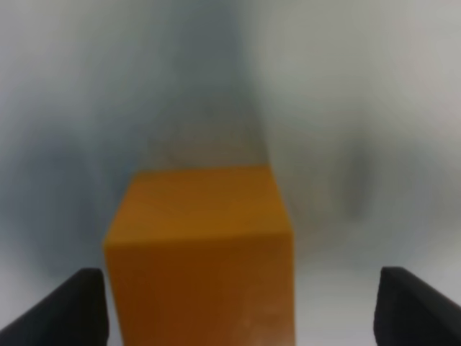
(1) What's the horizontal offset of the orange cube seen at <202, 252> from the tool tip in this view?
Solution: Left by 1.1 centimeters
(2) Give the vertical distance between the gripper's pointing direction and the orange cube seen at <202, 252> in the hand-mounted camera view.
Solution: Up by 2.0 centimeters
